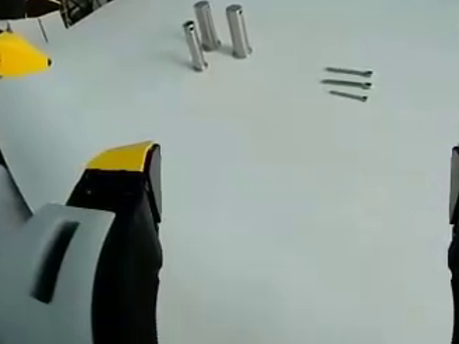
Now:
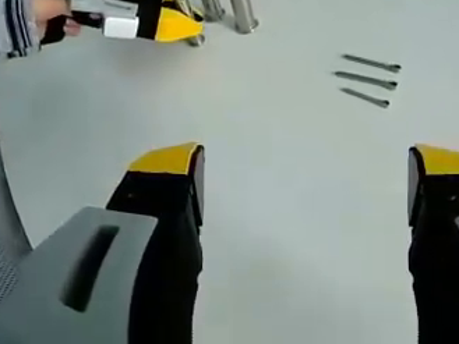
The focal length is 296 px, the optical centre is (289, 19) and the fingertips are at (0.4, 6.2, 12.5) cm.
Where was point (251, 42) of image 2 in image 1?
[248, 65]
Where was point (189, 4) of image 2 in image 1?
[196, 35]
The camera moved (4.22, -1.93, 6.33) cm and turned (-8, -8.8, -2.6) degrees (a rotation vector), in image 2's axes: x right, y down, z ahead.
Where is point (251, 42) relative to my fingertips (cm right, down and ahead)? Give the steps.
In image 1: (248, 65)
Lens distortion: small
Corrected for the turn = (248, 65) rotated by (8, 8.8, 2.6) degrees = (293, 22)
Shift in x = 293 - 251 = 42 px
Pixels from centre = 293 - 289 = 4 px
Depth = (focal length * move right - pixels from centre * move ahead) / shift = (296 * 4.22 - 4 * 6.33) / 42 = (1249.12 - 25.32) / 42 = 1223.8 / 42 = 29.1 cm
Right of the camera = (x - centre x) * depth / focal length = (251 - 289) * 29.1 / 296 = -3.7 cm
Down from the camera = (y - centre y) * depth / focal length = (42 - 19) * 29.1 / 296 = 2.3 cm
Offset = (right, down, depth) - fingertips = (-3.7, 2.3, 29.1) - (0.4, 6.2, 12.5) = (-4.1, -3.9, 16.6) cm
Between the fingers? no
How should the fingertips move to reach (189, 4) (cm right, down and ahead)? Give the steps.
In image 1: (196, 35)
Lens distortion: small
Corrected for the turn = (196, 35) rotated by (8, 8.8, 2.6) degrees = (244, -9)
Shift in x = 244 - 189 = 55 px
Pixels from centre = 244 - 289 = -45 px
Depth = (focal length * move right - pixels from centre * move ahead) / shift = (296 * 4.22 - (-45) * 6.33) / 55 = (1249.12 - (-284.85)) / 55 = 1533.97 / 55 = 27.9 cm
Right of the camera ~ -9.9 cm
Down from the camera ~ -1.4 cm
Offset = (right, down, depth) - fingertips = (-9.9, -1.4, 27.9) - (0.4, 6.2, 12.5) = (-10.3, -7.6, 15.4) cm
Between the fingers? no
